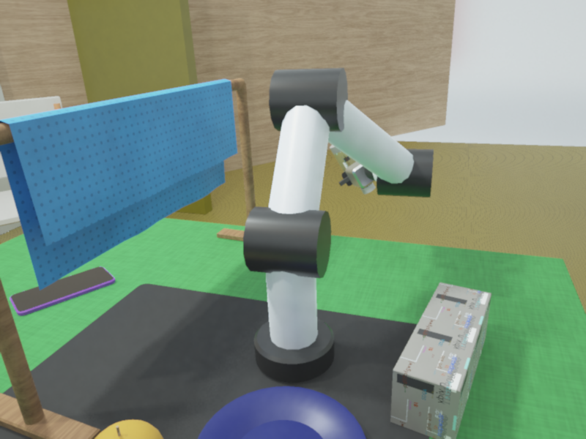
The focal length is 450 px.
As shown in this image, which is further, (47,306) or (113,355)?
(47,306)

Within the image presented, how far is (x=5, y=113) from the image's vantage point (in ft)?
6.445

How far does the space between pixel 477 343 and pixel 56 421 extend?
1.568 ft

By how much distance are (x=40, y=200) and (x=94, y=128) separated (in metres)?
0.107

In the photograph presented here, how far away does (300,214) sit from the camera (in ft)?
1.666

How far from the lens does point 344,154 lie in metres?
0.962

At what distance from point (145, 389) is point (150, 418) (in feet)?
0.162

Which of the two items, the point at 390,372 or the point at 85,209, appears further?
the point at 390,372

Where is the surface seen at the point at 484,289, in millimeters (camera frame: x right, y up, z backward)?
(309, -113, -729)

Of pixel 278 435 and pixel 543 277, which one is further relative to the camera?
pixel 543 277

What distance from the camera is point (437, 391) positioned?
442 mm

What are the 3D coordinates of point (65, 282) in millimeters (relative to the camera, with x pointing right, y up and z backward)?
(-399, -111, -793)

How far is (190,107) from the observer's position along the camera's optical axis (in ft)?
2.222

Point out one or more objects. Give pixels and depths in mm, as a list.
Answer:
- phone (61, 290): 767 mm
- box (440, 362): 468 mm

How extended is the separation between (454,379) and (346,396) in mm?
134

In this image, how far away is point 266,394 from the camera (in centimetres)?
51.2

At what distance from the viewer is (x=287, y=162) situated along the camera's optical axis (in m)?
0.531

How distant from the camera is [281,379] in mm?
546
